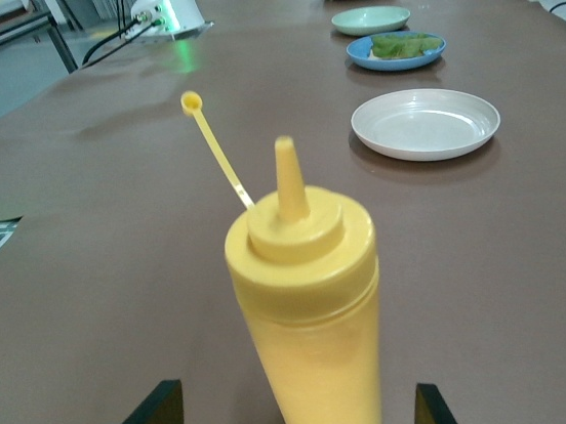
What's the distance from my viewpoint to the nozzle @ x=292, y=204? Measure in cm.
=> 14.4 centimeters or so.
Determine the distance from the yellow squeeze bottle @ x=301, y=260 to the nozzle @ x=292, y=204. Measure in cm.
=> Roughly 2.1 centimeters.
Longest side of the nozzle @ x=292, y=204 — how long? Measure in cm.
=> It's 3.0 centimeters long.
